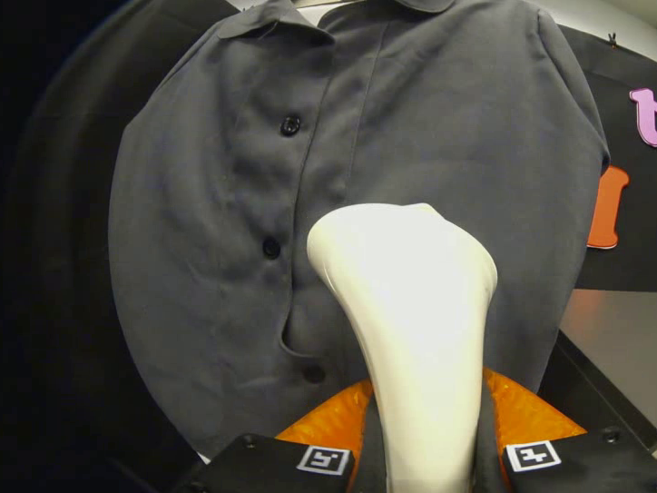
- camera to the spot at <337, 402> distance pls
- 10.8 cm
- By how much does the camera's distance to the spot at <234, 169> exceed its distance to the spot at <503, 158>?
- 6.1 cm
- Which one's further back, the spot at <648, 290> or the spot at <576, 268>?
- the spot at <648, 290>
- I want to know how far the spot at <516, 302> is from the camera.
- 15.5 cm
- If I drew a straight line from the spot at <503, 158> to the spot at <234, 169>, how long would it be?
- 19.7 cm
